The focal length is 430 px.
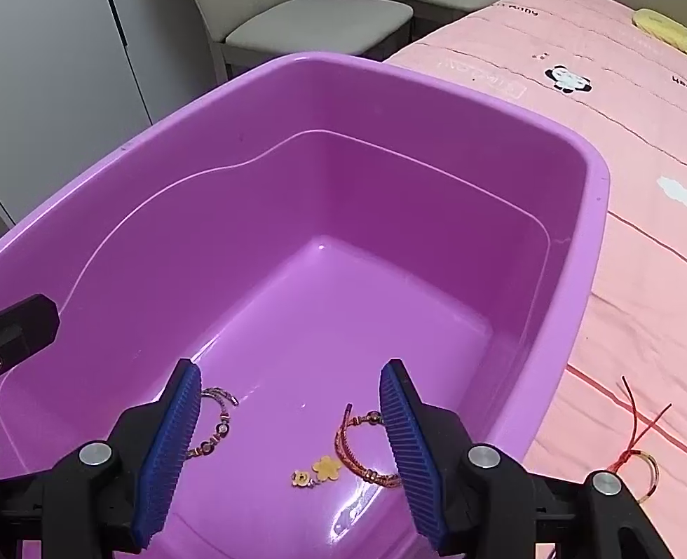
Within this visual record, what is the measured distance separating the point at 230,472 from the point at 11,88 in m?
1.039

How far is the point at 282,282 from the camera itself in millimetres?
391

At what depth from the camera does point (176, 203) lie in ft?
0.888

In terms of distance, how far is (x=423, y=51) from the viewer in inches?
27.68

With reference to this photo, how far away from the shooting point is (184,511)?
0.263 meters

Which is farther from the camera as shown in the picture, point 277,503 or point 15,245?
point 277,503

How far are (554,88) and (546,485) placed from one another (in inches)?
29.25

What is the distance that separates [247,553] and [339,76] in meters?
0.350

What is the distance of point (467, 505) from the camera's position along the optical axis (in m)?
0.071

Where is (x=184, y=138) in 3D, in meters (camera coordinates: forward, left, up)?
(0.254, 0.101, 0.091)

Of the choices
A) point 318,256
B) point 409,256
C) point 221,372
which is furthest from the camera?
point 318,256

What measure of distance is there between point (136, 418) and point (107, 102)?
118.7cm

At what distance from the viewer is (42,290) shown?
0.205 meters

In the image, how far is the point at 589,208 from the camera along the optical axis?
18.6cm

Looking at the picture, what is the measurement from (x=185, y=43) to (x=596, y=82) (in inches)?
42.30

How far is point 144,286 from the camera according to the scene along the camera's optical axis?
0.275 metres

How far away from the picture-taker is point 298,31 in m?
0.873

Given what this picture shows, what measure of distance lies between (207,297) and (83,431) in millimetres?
148

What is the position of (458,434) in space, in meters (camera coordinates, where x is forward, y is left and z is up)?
(0.091, -0.027, -0.035)

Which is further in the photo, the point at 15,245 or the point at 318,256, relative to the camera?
the point at 318,256

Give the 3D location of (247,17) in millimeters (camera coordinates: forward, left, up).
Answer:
(957, 232, 688)

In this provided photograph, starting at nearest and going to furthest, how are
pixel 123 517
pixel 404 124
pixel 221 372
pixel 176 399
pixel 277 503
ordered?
1. pixel 123 517
2. pixel 176 399
3. pixel 277 503
4. pixel 404 124
5. pixel 221 372

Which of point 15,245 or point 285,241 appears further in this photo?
point 285,241
